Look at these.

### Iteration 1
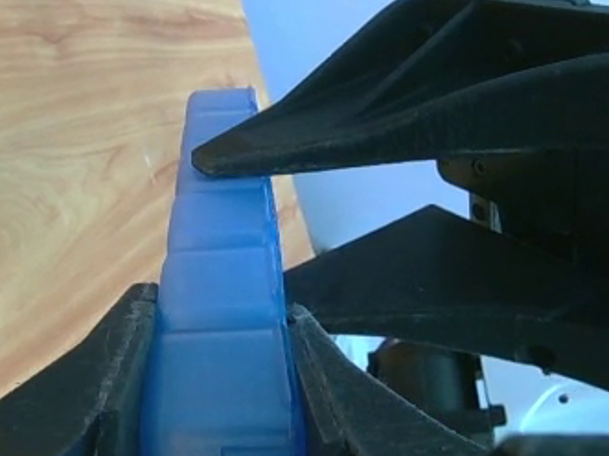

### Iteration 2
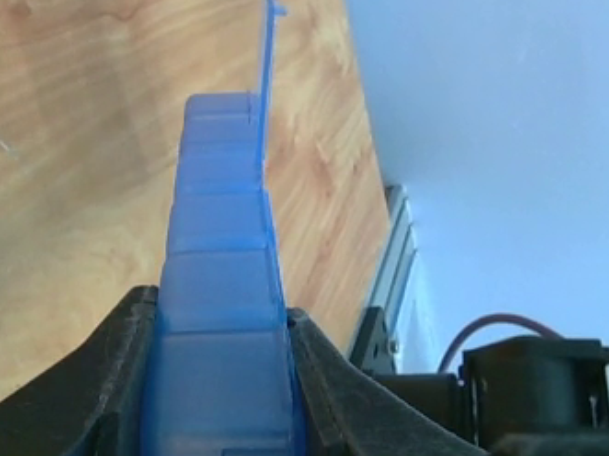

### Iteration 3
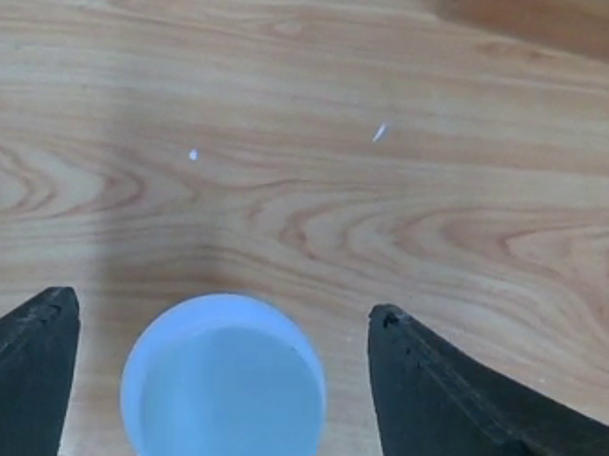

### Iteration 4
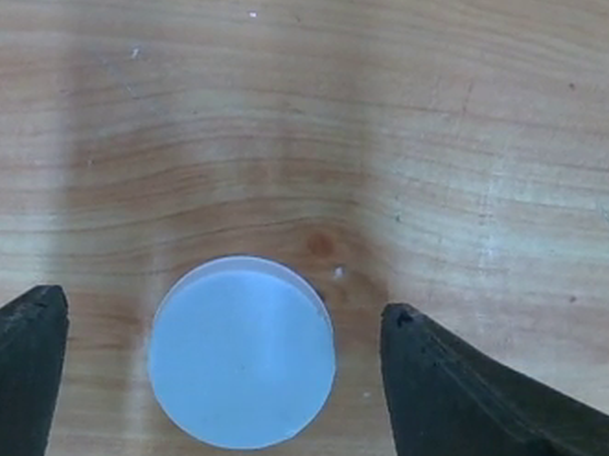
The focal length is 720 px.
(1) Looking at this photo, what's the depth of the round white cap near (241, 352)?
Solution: 0.146 metres
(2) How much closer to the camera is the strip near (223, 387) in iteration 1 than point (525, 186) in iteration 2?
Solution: 0.613 metres
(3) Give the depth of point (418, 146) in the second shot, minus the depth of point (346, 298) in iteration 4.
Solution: 0.567 metres
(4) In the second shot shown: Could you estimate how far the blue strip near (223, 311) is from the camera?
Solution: 0.122 metres
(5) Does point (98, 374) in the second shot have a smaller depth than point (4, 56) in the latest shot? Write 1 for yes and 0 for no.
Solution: 1
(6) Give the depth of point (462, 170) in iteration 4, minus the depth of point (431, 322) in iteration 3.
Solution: -0.095 metres
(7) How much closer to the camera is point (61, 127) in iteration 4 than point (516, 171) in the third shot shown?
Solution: 0.111 metres
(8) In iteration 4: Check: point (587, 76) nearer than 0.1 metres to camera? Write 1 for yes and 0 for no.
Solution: 0
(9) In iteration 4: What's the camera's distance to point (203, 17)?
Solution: 0.145 metres
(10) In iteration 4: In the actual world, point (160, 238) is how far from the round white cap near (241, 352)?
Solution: 0.030 metres
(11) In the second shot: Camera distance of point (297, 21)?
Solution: 0.460 metres
